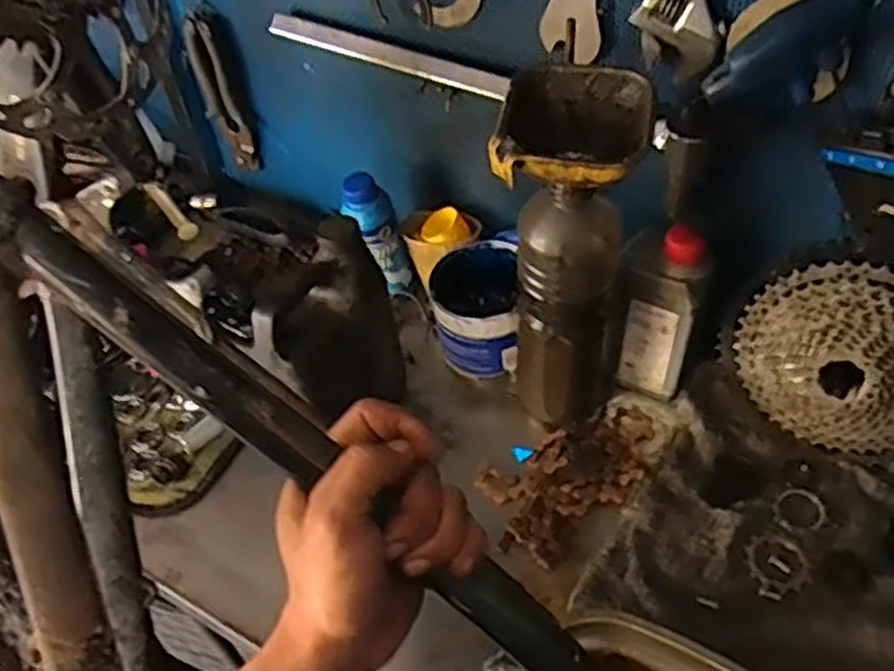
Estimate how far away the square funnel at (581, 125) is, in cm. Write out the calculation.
Endpoints: (487, 143), (650, 143)
True size ≈ 10.6 cm
Size in pixels = 650 - 487 = 163 px
Focal length ≈ 810 px
Distance from the camera = focal length · true size / size in pixels = 810 · 10.6 / 163 = 52.7 cm
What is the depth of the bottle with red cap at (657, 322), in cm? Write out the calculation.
Endpoints: (677, 222), (642, 393)
True size ≈ 14.9 cm
Size in pixels = √((677 - 642)² + (393 - 222)²) = 175 px
Distance from the camera = focal length · true size / size in pixels = 810 · 14.9 / 175 = 69.0 cm
